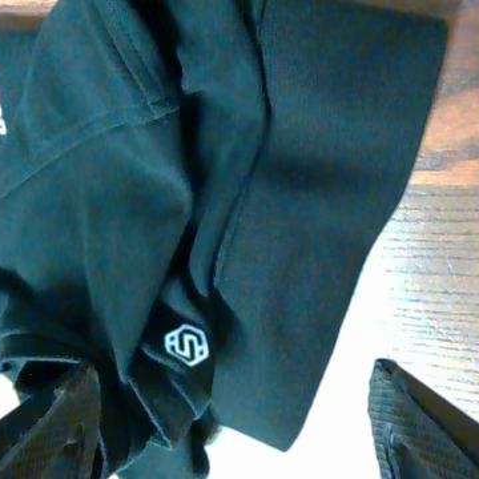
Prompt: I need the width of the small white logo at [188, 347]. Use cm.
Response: 1.6cm

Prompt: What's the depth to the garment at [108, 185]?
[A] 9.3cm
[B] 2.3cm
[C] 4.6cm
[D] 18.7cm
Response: D

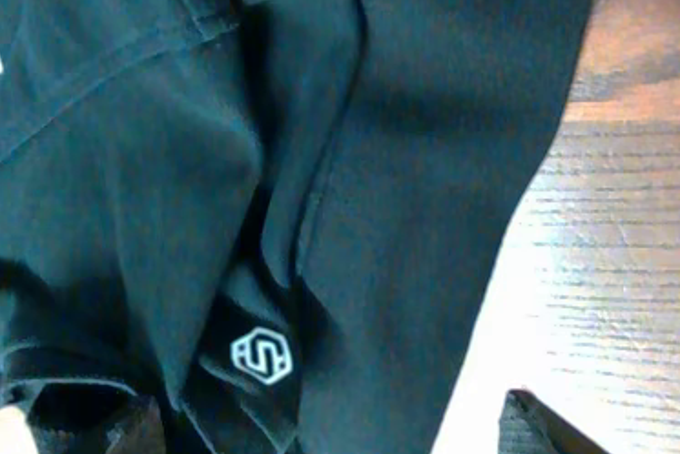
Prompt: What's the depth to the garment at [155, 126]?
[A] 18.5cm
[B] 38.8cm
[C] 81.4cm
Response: A

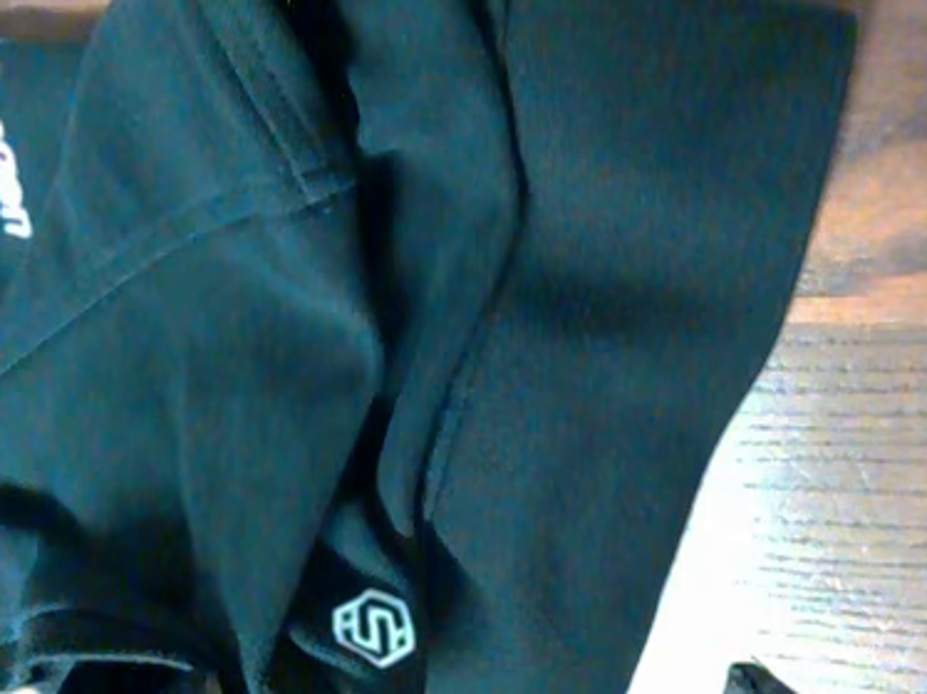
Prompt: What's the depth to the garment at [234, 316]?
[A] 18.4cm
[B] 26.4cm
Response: A

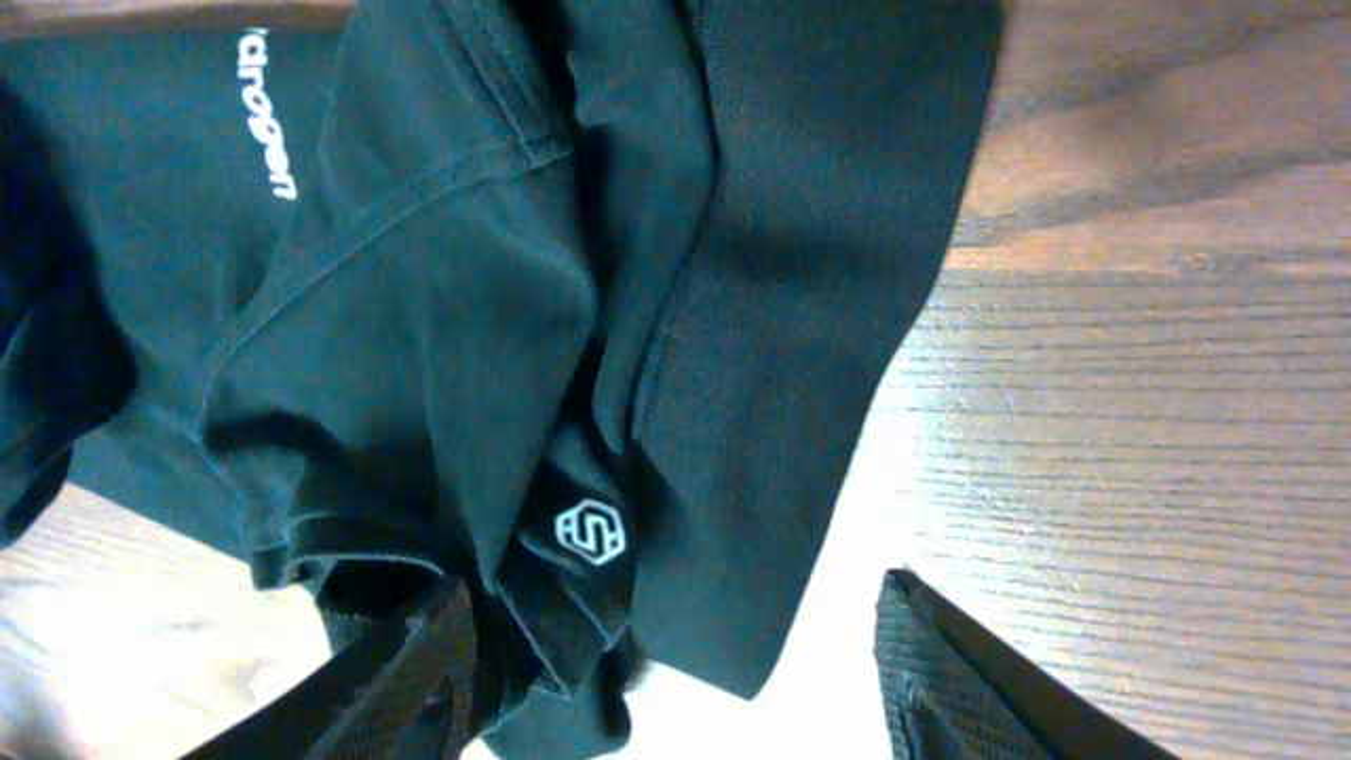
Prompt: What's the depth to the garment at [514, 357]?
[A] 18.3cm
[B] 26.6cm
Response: A

